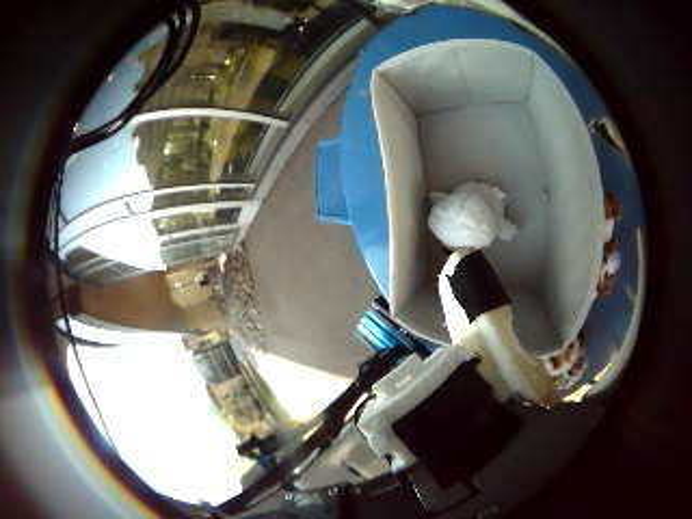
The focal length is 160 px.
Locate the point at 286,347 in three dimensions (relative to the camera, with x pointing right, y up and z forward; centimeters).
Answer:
(-138.5, -212.5, 336.1)

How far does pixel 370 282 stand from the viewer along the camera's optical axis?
139.4 centimetres

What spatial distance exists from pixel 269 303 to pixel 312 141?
3259mm

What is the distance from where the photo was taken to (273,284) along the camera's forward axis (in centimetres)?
291.4

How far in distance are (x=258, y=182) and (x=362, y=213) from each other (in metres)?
2.206

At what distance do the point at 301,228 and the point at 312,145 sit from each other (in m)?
0.923

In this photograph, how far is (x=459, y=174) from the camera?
0.705 ft

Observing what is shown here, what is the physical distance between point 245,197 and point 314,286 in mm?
1785

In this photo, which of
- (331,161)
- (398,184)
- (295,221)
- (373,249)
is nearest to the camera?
(398,184)

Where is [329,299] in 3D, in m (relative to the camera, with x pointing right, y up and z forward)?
(-0.190, -0.506, 1.838)

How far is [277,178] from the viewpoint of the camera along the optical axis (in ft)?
6.698

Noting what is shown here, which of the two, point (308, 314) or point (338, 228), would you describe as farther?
point (308, 314)

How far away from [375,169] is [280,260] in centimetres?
244.4

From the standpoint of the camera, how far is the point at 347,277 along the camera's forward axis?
157.1 centimetres

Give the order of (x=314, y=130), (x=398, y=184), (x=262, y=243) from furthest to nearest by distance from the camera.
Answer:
(x=262, y=243) → (x=314, y=130) → (x=398, y=184)

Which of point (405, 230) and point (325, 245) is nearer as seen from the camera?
point (405, 230)

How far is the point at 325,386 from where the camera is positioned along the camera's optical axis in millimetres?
2561

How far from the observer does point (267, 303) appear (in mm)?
3486

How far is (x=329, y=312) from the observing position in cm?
189.5

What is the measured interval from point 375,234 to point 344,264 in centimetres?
119.1

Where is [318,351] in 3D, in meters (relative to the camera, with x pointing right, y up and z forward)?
(-0.433, -1.521, 2.349)

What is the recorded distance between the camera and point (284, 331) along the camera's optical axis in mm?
3164

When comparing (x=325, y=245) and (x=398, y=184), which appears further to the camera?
(x=325, y=245)
